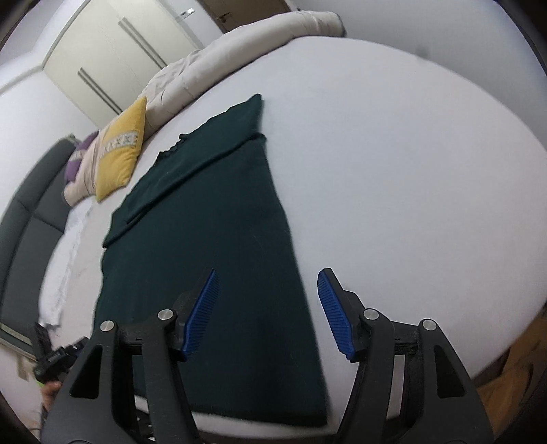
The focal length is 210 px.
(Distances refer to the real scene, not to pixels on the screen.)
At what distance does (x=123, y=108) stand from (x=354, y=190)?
3065 millimetres

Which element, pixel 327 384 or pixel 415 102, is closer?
pixel 327 384

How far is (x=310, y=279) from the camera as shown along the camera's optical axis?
173 mm

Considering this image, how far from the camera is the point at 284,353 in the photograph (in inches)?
5.83

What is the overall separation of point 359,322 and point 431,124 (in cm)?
26.7

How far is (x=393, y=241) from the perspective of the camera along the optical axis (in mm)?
155

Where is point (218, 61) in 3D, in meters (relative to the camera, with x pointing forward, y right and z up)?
(0.743, -0.240, 0.756)

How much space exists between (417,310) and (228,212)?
227mm

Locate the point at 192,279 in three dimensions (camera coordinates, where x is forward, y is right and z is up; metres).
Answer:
(0.230, -0.090, -0.061)

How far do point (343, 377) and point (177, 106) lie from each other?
112.9 cm

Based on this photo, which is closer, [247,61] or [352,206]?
[352,206]

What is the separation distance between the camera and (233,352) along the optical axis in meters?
0.166

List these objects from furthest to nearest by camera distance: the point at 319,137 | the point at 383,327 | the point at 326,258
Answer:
1. the point at 319,137
2. the point at 326,258
3. the point at 383,327

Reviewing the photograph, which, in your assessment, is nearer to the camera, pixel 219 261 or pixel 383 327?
pixel 383 327

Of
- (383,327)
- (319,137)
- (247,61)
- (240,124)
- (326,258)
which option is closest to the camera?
(383,327)

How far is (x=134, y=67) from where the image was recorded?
1.632 meters

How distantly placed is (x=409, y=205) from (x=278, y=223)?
0.431 feet

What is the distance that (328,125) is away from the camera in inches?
10.70

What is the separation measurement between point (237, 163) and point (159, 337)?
29.0 centimetres

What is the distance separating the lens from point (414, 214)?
0.512 ft

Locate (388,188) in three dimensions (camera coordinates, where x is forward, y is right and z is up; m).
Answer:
(0.181, 0.113, 0.037)

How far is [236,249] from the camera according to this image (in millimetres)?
225

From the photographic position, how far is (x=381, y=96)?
0.849ft
